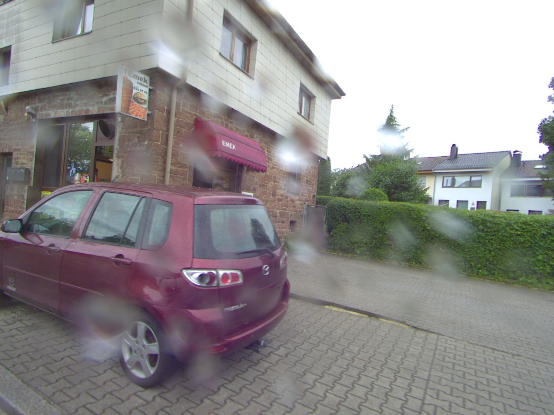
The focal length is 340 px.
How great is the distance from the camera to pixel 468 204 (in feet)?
124

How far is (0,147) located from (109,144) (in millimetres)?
4742

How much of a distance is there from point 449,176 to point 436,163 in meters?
4.08

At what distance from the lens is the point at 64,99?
8.70m

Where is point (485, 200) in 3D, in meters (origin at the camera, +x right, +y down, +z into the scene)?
(22.27, -0.69, 36.73)

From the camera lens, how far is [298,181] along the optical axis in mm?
13795

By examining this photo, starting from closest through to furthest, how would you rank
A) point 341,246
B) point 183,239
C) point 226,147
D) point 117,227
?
point 183,239
point 117,227
point 226,147
point 341,246

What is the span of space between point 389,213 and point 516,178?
3323 centimetres

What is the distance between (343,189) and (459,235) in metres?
31.2

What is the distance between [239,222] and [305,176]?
35.2 feet

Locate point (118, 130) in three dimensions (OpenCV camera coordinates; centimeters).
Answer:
(-354, -165, 764)

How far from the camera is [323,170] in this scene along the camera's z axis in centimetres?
3950

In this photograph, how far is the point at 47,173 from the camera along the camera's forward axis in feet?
30.9

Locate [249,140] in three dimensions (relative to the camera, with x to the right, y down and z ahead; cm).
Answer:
(-77, -178, 951)

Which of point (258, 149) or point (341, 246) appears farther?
point (341, 246)

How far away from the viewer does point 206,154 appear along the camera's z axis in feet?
26.1

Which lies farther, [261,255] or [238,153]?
[238,153]

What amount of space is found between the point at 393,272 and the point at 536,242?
4.39 meters

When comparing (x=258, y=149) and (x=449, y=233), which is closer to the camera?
(x=258, y=149)

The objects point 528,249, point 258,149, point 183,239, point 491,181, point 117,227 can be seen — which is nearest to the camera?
point 183,239

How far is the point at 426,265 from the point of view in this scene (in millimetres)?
11479

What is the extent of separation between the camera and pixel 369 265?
10.9m

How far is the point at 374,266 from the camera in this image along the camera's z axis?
10.8 meters
